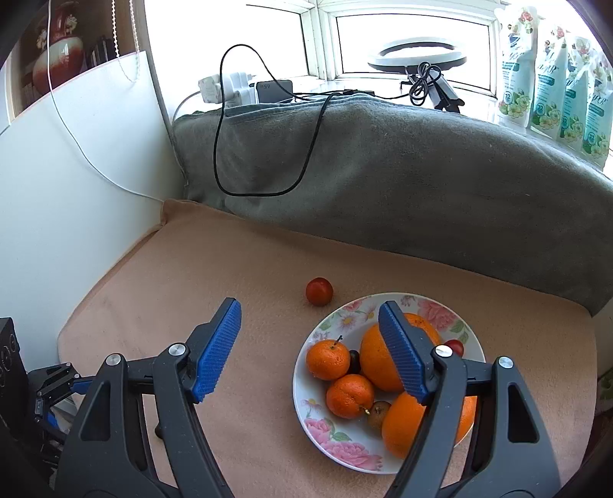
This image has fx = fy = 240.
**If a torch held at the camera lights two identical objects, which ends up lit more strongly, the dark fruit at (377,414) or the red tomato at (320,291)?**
the dark fruit

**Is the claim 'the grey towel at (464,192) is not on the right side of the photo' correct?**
no

